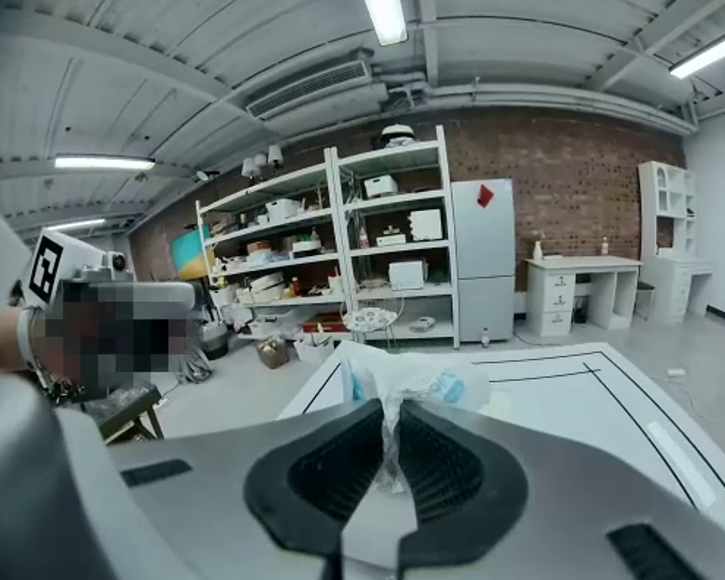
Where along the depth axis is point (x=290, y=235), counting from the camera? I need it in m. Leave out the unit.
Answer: 2.83
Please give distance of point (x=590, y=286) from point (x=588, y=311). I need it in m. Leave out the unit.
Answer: 0.31
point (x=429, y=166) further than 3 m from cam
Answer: No.
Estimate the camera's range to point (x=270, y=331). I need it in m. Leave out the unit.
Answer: 2.54
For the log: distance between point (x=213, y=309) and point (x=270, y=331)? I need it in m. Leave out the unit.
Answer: 1.81
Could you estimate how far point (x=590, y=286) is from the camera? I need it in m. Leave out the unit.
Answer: 1.75
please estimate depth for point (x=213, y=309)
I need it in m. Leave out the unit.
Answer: 3.54
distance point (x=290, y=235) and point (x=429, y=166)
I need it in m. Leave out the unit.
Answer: 1.89
